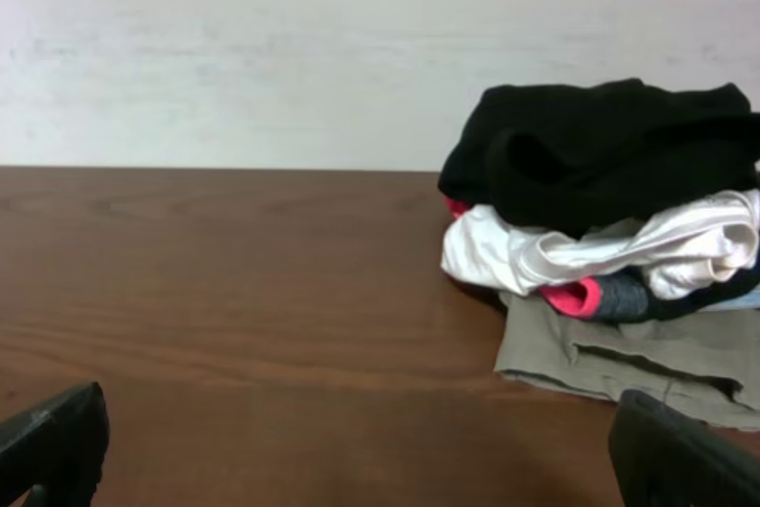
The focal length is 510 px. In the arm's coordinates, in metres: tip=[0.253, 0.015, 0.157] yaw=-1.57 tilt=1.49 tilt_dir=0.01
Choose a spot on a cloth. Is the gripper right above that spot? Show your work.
Cloth: pixel (696, 244)
Where the gripper would land: below the picture
Gap right in the picture ~ 0.185 m
Gap up in the picture ~ 0.186 m
Picture right, in the arm's axes = (cos(yaw), sin(yaw)) = (cos(-1.57), sin(-1.57)) = (0.001, -1.000)
Picture up, in the arm's axes = (-sin(yaw), cos(yaw)) = (1.000, 0.001)
Move = gap right * picture right + gap up * picture up = 0.185 * (0.001, -1.000) + 0.186 * (1.000, 0.001) = (0.186, -0.185) m
New position = tip + move = (0.253, 0.015) + (0.186, -0.185) = (0.439, -0.170) m
Distance to move = sqrt(0.186**2 + (-0.185)**2) = 0.262 m
Lined up (within 0.02 m)? 0.262 >= 0.02, so no
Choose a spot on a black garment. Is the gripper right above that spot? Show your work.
Black garment: pixel (582, 157)
Where the gripper would land: below the picture
Gap right in the picture ~ 0.131 m
Gap up in the picture ~ 0.229 m
Picture right, in the arm's axes = (cos(yaw), sin(yaw)) = (cos(-1.57), sin(-1.57)) = (0.001, -1.000)
Picture up, in the arm's axes = (-sin(yaw), cos(yaw)) = (1.000, 0.001)
Move = gap right * picture right + gap up * picture up = 0.131 * (0.001, -1.000) + 0.229 * (1.000, 0.001) = (0.229, -0.131) m
New position = tip + move = (0.253, 0.015) + (0.229, -0.131) = (0.482, -0.116) m
Distance to move = sqrt(0.229**2 + (-0.131)**2) = 0.264 m
Lined up (within 0.02 m)? 0.264 >= 0.02, so no
